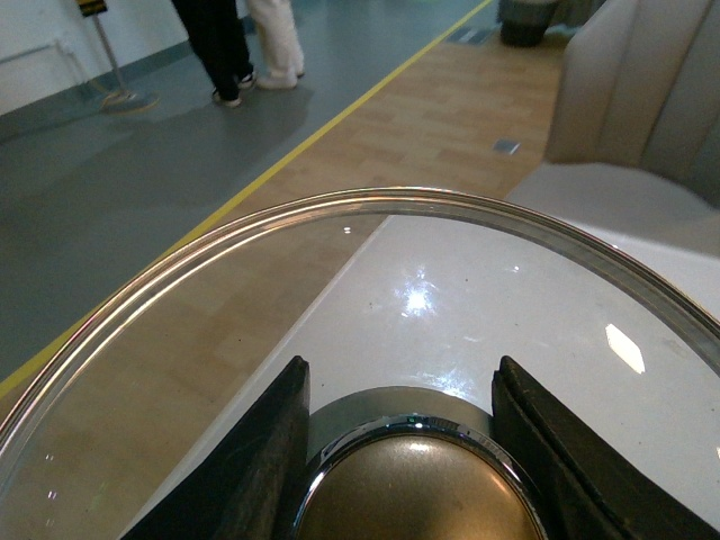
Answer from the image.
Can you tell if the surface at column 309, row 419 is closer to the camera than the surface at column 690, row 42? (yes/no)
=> Yes
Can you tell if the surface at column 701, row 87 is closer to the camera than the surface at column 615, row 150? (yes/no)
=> Yes
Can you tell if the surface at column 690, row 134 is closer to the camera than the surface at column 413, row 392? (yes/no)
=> No
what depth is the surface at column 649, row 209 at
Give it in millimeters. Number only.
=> 1050
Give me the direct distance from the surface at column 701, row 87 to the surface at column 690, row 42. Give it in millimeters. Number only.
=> 105
